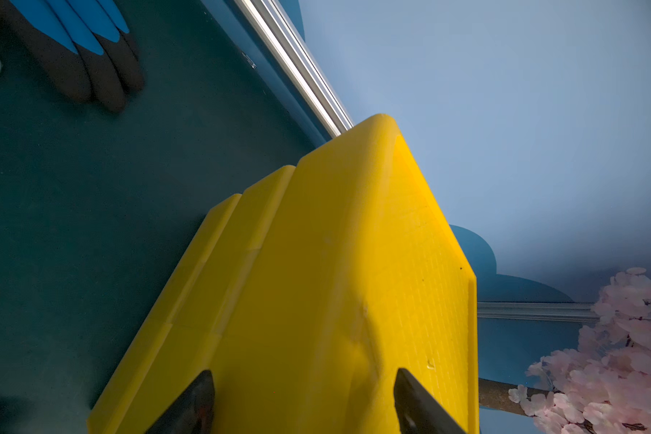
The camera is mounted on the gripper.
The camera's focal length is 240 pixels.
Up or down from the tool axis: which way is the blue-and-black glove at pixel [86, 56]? up
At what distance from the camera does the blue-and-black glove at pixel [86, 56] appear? 0.205 m
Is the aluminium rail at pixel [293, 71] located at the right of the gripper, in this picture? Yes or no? no
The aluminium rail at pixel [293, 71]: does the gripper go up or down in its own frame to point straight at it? up
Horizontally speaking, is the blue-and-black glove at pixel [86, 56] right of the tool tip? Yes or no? no
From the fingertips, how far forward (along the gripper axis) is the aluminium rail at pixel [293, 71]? 0.338 m
